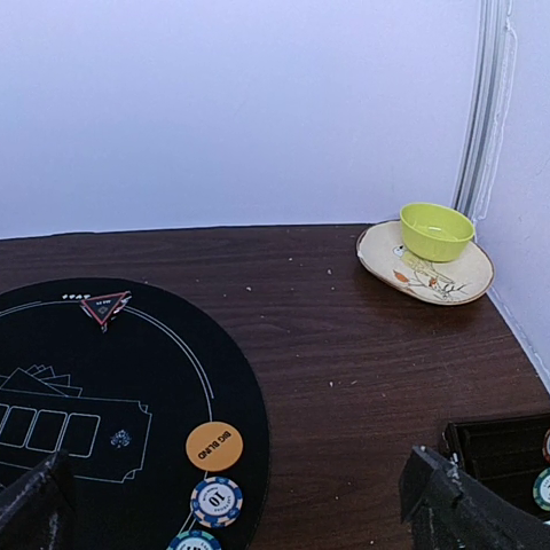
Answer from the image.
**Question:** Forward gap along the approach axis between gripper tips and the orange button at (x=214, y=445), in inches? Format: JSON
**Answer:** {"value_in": 6.4}

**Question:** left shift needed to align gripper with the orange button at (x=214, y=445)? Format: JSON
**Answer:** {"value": true}

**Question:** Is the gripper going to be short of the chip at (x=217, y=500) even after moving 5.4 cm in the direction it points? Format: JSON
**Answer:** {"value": true}

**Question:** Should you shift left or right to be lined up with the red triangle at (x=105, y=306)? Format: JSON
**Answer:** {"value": "left"}

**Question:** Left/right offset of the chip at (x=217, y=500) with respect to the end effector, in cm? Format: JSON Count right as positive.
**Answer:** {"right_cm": -1.7}

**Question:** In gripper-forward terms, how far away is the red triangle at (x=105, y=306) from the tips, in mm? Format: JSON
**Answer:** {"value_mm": 348}

